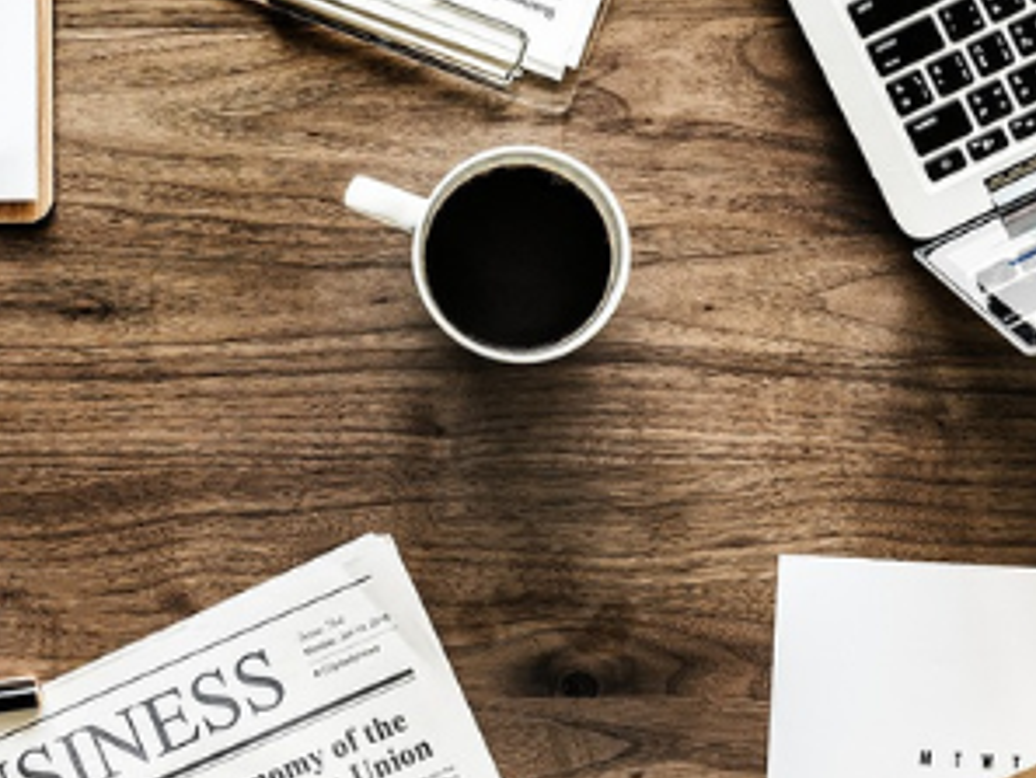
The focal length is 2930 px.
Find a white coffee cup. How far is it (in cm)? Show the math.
Pixel: (511, 249)
Edge pixels: (347, 190), (622, 291)
Size in the image = sqrt((622 - 347)^2 + (291 - 190)^2) = 293 px
True size: about 11.8 cm
Depth = focal length * true size / size in the image = 2930 * 11.8 / 293 = 118.0 cm
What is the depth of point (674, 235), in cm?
121.0
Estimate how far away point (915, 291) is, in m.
1.207
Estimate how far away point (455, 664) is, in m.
1.219
